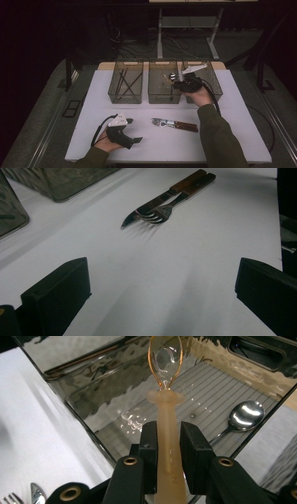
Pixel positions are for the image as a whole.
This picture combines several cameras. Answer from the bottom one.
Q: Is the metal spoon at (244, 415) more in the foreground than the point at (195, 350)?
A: Yep.
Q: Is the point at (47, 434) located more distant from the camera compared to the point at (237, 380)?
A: Nope.
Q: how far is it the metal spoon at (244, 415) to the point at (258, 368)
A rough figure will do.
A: About 10 cm.
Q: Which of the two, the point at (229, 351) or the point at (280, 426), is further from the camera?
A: The point at (229, 351).
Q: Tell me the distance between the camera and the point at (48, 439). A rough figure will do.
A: About 24 cm.
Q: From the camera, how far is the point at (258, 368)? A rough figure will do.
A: About 26 cm.
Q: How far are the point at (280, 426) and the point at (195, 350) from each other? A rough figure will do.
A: About 17 cm.
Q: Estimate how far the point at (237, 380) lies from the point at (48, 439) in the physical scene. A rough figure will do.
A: About 31 cm.
